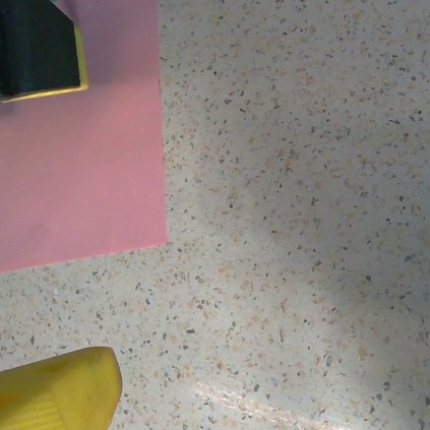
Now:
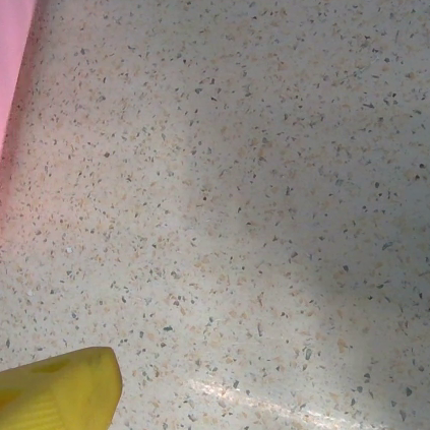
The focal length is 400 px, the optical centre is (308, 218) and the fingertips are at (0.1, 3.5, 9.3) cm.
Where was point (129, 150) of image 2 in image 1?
[158, 156]
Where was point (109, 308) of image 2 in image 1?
[133, 309]
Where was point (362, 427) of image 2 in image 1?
out of view
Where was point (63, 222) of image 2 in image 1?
[91, 224]
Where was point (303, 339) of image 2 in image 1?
[324, 345]
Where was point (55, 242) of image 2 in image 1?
[82, 243]
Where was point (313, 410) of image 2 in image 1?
[332, 416]
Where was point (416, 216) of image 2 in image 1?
out of view
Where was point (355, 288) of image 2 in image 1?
[377, 297]
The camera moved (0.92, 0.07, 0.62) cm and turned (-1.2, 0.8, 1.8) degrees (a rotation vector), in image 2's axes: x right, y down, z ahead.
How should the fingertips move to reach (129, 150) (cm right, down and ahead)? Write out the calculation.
Match in image 1: (158, 156)
Lens distortion: small
Without the rotation = (158, 156) rotated by (1.2, -0.8, -1.8) degrees = (149, 152)
Parallax in x = 149 - 129 = 20 px
Pixels from centre = 149 - 308 = -159 px
Depth = (focal length * move right - pixels from centre * move ahead) / parallax = (400 * 0.92 - (-159) * 0.62) / 20 = (368 - (-98.58)) / 20 = 466.58 / 20 = 23.3 cm
Right of the camera = (x - centre x) * depth / focal length = (129 - 308) * 23.3 / 400 = -10.4 cm
Down from the camera = (y - centre y) * depth / focal length = (150 - 218) * 23.3 / 400 = -4.0 cm
From the fingertips = (right, down, depth) - fingertips = (-10.4, -4.0, 23.3) - (0.1, 3.5, 9.3) = (-10.5, -7.5, 14.0) cm
Would the fingertips close on that exact spot? no
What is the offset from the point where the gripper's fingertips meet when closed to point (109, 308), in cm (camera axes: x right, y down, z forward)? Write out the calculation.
Match in image 1: (133, 309)
Lens distortion: small
Without the rotation = (133, 309) rotated by (1.2, -0.8, -1.8) degrees = (130, 306)
Parallax in x = 130 - 109 = 21 px
Pixels from centre = 130 - 308 = -178 px
Depth = (focal length * move right - pixels from centre * move ahead) / parallax = (400 * 0.92 - (-178) * 0.62) / 21 = (368 - (-110.36)) / 21 = 478.36 / 21 = 22.8 cm
Right of the camera: about -11.5 cm
Down from the camera: about 5.2 cm
From the fingertips = (right, down, depth) - fingertips = (-11.5, 5.2, 22.8) - (0.1, 3.5, 9.3) = (-11.6, 1.7, 13.5) cm
Would the fingertips close on that exact spot? no
